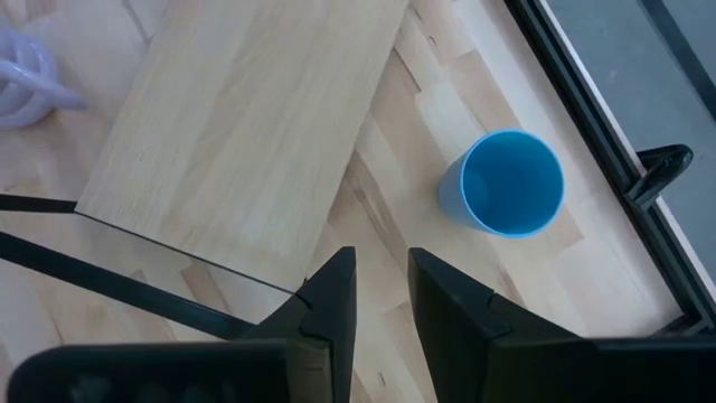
**Question:** Going 0.092 meters along the direction the fingers point: short of the light-blue cup at <500, 190> still?
**Answer:** Yes

**Question:** Say how far the tool tip is from the light wooden board at <217, 174>. Report lengths in m. Reply in plain English.
**Answer:** The Euclidean distance from the gripper fingertips to the light wooden board at <217, 174> is 0.236 meters.

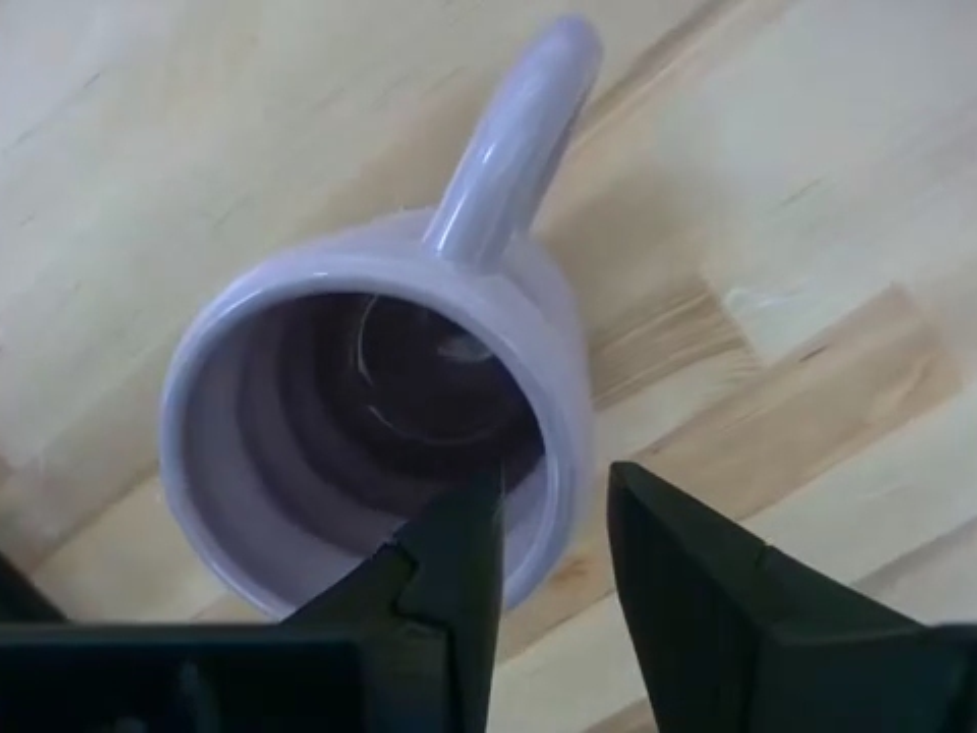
**Question:** Going 0.06 meters along the direction the fingers point: short of the lilac mug at <379, 377> still?
**Answer:** Yes

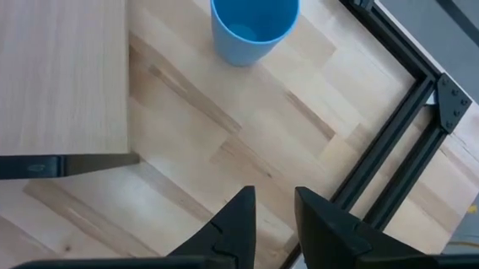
**Question:** Going 0.27 meters along the direction the fingers point: short of the light wooden board at <57, 39> still?
**Answer:** No

